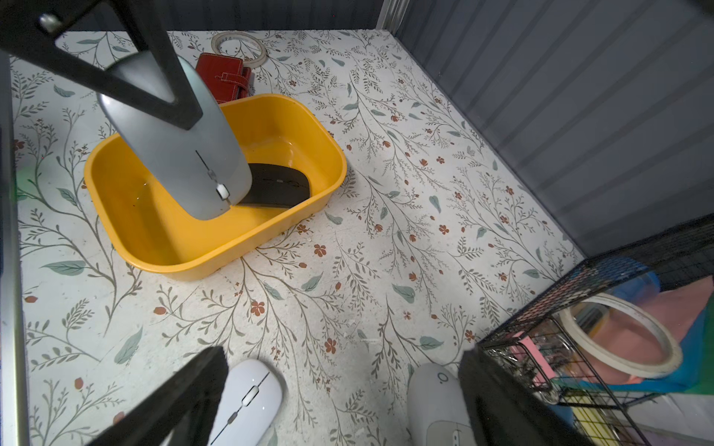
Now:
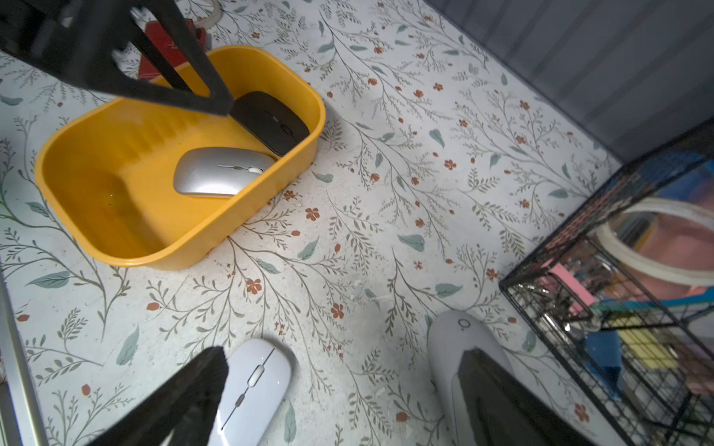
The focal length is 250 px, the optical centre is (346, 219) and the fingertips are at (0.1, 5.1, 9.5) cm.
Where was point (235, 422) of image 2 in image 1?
[224, 439]
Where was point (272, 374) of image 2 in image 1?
[265, 397]
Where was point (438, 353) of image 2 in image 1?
[416, 402]
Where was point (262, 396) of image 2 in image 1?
[252, 417]
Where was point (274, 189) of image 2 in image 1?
[290, 222]
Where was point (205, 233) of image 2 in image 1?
[224, 254]
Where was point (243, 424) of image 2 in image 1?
[231, 442]
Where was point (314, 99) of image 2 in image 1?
[336, 151]
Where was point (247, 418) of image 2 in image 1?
[236, 437]
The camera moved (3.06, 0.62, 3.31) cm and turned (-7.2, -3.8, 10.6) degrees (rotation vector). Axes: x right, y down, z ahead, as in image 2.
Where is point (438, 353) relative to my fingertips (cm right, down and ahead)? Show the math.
Match in image 1: (416, 402)
Lens distortion: small, but non-square pixels can throw off triangulation
Estimated depth ≈ 23.2 cm
Right of the camera ≈ 8.6 cm
Down from the camera ≈ 11.6 cm
From the fingertips = (right, down, depth) − fingertips = (8.6, 11.6, 23.2) − (0.1, 5.1, 9.5) = (8.5, 6.5, 13.7) cm
Is that point where the fingertips would close? no
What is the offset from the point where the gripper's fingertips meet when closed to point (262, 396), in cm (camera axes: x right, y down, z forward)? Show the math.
Match in image 1: (252, 417)
Lens distortion: small, but non-square pixels can throw off triangulation
Estimated depth ≈ 20.0 cm
Right of the camera ≈ -6.7 cm
Down from the camera ≈ 13.2 cm
From the fingertips = (right, down, depth) − fingertips = (-6.7, 13.2, 20.0) − (0.1, 5.1, 9.5) = (-6.8, 8.1, 10.5) cm
Is that point where the fingertips would close? no
